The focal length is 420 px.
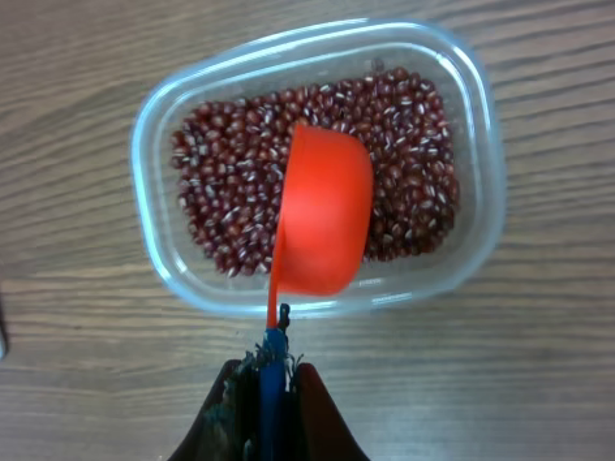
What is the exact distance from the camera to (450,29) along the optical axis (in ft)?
0.751

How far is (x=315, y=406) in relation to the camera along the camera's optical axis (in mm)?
71

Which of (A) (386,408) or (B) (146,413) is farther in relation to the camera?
(B) (146,413)

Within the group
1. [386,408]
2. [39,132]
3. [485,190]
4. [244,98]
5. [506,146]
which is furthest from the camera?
[39,132]

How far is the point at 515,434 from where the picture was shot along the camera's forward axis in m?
0.247

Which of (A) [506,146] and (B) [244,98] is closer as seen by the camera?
(B) [244,98]

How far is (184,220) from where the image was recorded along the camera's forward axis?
210 millimetres

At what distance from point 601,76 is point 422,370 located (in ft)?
0.598

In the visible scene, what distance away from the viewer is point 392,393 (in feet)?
0.847

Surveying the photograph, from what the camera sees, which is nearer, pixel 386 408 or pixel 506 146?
pixel 506 146

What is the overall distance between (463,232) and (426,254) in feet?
0.075

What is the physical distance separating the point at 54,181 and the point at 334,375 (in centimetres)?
23.1

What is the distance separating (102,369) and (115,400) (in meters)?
0.025

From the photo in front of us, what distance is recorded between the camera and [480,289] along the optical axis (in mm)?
242

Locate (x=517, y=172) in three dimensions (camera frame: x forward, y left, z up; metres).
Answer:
(0.233, -0.113, 0.031)

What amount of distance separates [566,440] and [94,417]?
0.307m

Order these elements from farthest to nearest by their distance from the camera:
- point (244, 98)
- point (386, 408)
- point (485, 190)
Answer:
point (386, 408) > point (244, 98) > point (485, 190)

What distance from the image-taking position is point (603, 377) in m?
0.236

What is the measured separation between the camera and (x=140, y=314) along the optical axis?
28.4 centimetres

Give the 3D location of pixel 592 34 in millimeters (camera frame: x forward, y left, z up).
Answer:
(218, -142, 98)

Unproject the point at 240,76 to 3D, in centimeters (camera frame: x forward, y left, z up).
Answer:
(18.7, 3.0, 6.9)

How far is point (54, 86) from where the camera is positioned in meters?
0.276

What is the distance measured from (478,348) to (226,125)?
0.186m
